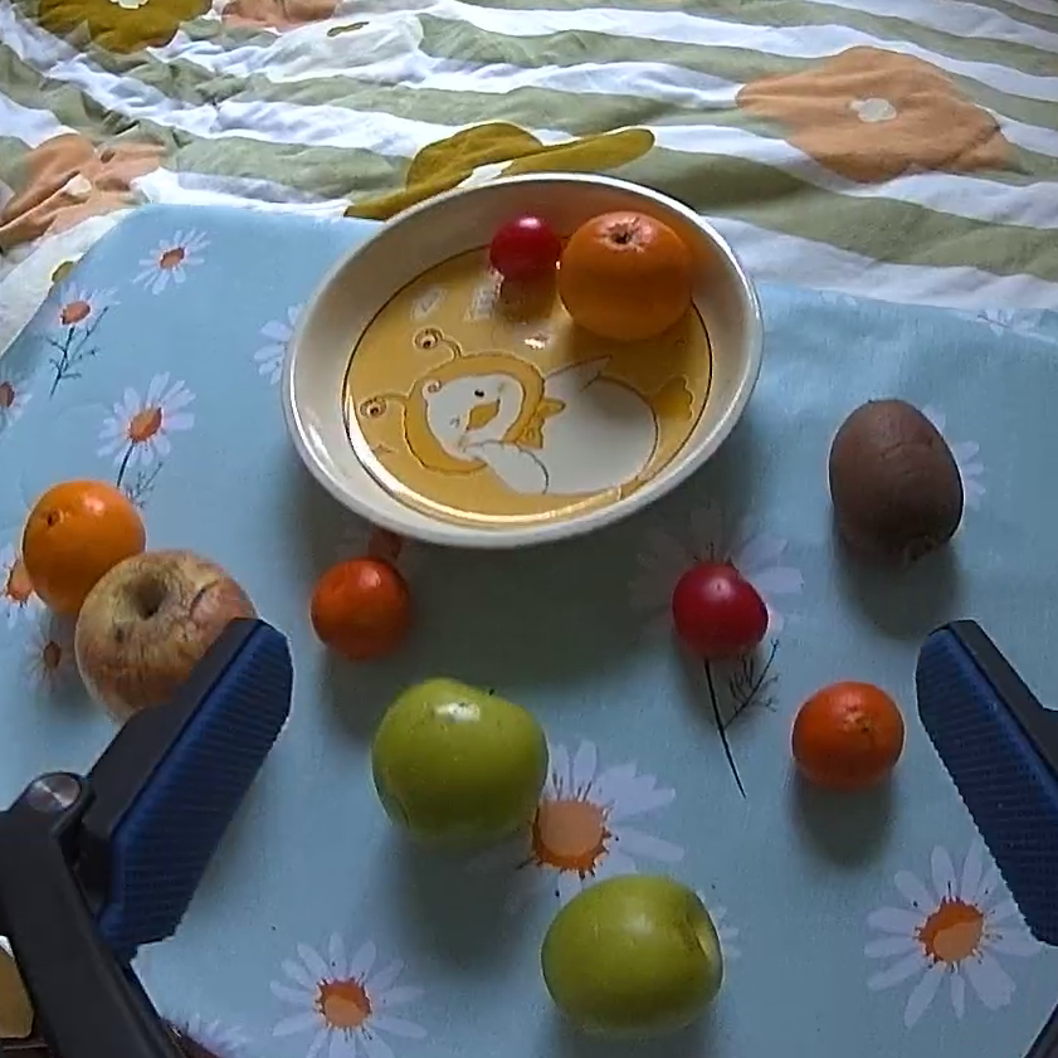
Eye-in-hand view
Using the usual image convention with the origin at the top-left corner, which has a greater row index: the green apple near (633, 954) or the cherry tomato near (717, 608)?
Answer: the green apple
If you stood in front of the camera facing into its lens, which hand would be on the side of the cherry tomato near (717, 608): left or right?
Answer: left
Compared with panning left, does panning the camera right carry more or less chance of the cherry tomato near (717, 608) blocking the middle of the view?
Answer: more
